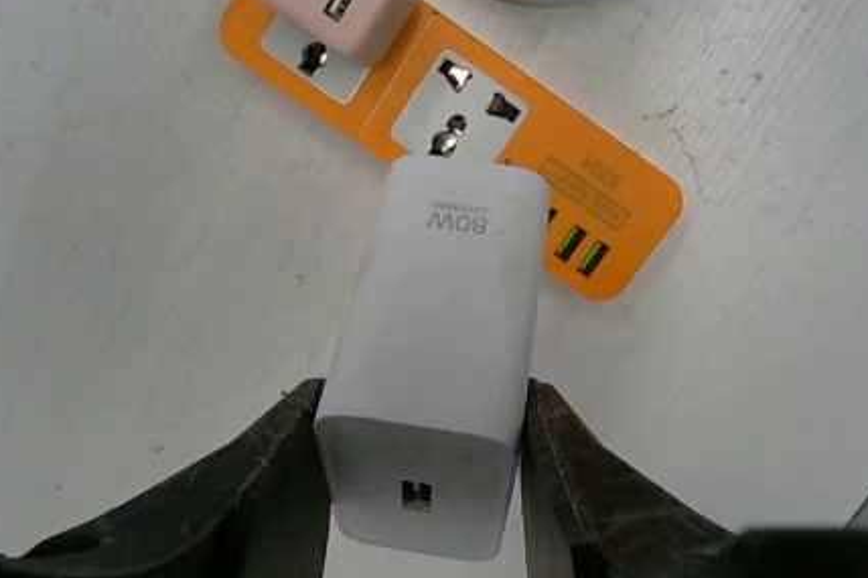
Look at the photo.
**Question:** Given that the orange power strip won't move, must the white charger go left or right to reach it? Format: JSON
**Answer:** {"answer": "right"}

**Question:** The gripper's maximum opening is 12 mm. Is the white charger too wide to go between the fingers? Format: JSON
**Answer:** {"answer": true}

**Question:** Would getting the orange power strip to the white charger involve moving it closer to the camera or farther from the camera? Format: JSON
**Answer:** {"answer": "closer"}

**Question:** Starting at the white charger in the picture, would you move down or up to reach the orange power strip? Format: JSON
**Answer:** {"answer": "up"}

